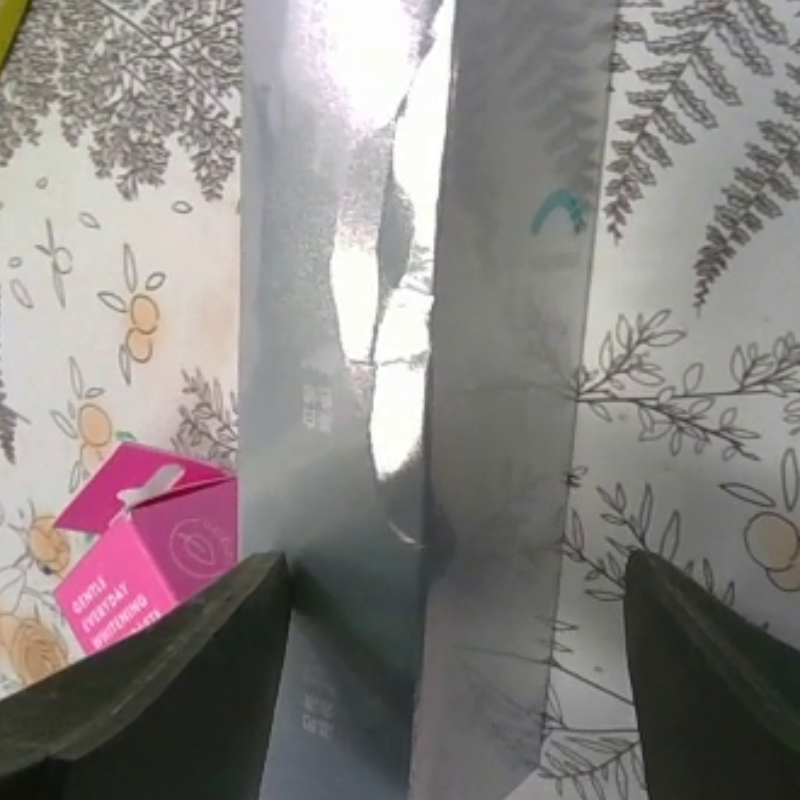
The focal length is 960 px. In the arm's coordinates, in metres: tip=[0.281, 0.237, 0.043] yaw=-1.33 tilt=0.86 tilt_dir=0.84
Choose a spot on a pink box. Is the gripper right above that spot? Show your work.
Pink box: pixel (190, 507)
Going straight down, the gripper lands at: (455, 574)
Offset right in the picture ≈ -0.068 m
Offset up in the picture ≈ -0.002 m
Picture right, in the arm's axes = (cos(yaw), sin(yaw)) = (cos(-1.33), sin(-1.33)) = (0.238, -0.971)
Picture up, in the arm's axes = (-sin(yaw), cos(yaw)) = (0.971, 0.238)
Move = offset right × picture right + offset up × picture up = -0.068 × (0.238, -0.971) + (-0.002) × (0.971, 0.238) = (-0.018, 0.066) m
New position = tip + move = (0.281, 0.237) + (-0.018, 0.066) = (0.263, 0.303) m
Length of the move = √((-0.018)² + 0.066²) = 0.068 m
Lined up (within 0.02 m)? 0.068 ≥ 0.02, so no
